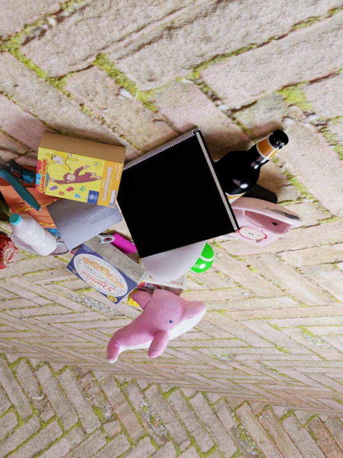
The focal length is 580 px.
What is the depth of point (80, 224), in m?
0.948
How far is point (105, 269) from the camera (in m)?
1.231
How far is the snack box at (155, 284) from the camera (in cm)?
136.5
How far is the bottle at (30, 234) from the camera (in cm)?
105.3
